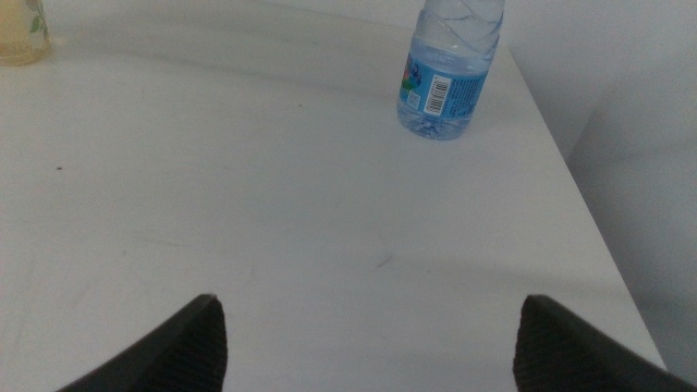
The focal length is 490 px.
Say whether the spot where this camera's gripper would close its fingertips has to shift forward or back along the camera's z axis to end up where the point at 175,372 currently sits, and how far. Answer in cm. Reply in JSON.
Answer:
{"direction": "back", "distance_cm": 2.8}

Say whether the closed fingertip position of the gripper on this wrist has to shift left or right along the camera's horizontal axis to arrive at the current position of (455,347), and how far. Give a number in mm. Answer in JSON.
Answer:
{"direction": "right", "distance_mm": 52}

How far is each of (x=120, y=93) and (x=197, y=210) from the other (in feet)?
0.514

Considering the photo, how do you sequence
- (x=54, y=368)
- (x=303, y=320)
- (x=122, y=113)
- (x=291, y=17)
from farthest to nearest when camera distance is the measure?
(x=291, y=17) > (x=122, y=113) > (x=303, y=320) > (x=54, y=368)

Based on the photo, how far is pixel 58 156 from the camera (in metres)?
0.324

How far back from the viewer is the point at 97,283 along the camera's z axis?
0.829ft

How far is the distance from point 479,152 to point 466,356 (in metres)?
0.207

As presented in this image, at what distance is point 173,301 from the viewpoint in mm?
252

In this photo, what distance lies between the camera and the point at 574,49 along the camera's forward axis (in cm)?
61.1

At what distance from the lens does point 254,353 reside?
9.29 inches

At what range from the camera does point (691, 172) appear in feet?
1.586

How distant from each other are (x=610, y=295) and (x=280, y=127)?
10.22 inches

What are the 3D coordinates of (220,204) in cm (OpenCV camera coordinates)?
(-7.7, 0.3, 31.4)

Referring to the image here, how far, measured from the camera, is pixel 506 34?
0.605 metres

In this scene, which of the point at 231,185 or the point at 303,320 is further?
the point at 231,185

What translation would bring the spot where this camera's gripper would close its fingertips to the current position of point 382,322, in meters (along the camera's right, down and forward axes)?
(0.015, 0.034, 0.143)

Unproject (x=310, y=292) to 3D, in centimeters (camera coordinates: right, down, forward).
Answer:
(-1.7, 5.1, 27.0)

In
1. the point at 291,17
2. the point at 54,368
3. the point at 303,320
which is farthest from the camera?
the point at 291,17

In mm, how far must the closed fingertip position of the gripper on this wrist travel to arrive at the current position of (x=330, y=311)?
146

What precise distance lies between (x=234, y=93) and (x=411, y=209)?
0.191 metres

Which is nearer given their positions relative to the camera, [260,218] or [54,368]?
[54,368]

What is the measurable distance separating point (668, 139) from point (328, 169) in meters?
0.389

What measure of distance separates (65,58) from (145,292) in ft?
0.910

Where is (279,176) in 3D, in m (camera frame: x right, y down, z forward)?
(-0.044, -0.015, 0.345)

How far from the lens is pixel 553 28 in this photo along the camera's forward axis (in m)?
0.597

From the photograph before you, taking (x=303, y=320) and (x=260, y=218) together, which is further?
(x=260, y=218)

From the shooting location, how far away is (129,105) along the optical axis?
0.385 meters
